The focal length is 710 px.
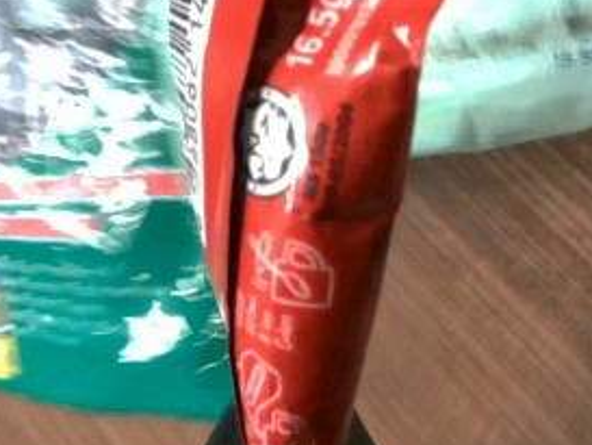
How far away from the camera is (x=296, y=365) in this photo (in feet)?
0.194

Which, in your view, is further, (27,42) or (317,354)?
(27,42)

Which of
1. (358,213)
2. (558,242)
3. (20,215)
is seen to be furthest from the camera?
(20,215)

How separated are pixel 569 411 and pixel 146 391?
0.324 ft

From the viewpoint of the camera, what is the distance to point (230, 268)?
0.062 m

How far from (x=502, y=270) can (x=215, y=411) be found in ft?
0.249

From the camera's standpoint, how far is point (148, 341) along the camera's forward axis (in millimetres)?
173

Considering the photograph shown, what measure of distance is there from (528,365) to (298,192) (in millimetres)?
106

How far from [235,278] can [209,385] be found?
0.114m

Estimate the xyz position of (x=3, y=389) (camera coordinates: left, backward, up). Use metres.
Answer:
(0.084, -0.205, -0.048)

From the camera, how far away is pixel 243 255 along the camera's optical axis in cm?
6.0

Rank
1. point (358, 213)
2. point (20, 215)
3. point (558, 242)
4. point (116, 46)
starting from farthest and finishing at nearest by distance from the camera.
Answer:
1. point (20, 215)
2. point (116, 46)
3. point (558, 242)
4. point (358, 213)

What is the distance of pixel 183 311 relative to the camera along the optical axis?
0.166 meters

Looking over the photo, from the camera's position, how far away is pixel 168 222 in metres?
0.162

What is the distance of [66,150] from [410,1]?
136mm

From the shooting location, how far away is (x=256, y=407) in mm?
62

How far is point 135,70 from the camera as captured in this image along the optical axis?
157mm

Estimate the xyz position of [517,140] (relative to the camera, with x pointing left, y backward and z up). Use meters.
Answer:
(-0.037, -0.118, 0.014)

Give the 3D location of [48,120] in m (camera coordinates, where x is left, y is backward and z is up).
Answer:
(0.061, -0.171, 0.025)

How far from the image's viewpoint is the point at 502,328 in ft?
0.474

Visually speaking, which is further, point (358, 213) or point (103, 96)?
point (103, 96)

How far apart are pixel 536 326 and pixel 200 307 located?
0.073 meters

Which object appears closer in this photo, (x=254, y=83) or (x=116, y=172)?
(x=254, y=83)
